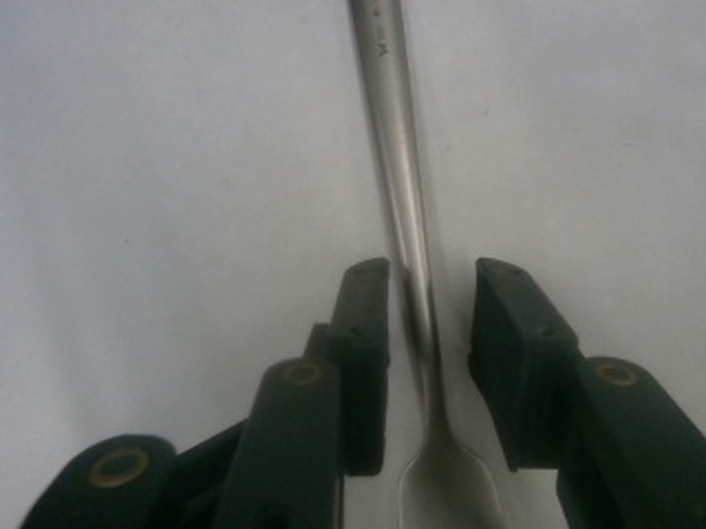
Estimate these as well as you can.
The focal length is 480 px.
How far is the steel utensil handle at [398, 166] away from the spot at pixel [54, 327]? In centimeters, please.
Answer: Around 9.6 cm.
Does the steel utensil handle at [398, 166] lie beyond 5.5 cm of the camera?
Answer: Yep.
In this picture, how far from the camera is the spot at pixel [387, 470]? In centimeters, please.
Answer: Around 11.1 cm.
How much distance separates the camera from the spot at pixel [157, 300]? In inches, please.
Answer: Around 4.9 in.
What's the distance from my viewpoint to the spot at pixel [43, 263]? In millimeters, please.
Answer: Around 129 mm.
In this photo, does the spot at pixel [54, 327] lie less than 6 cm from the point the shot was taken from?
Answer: Nope.
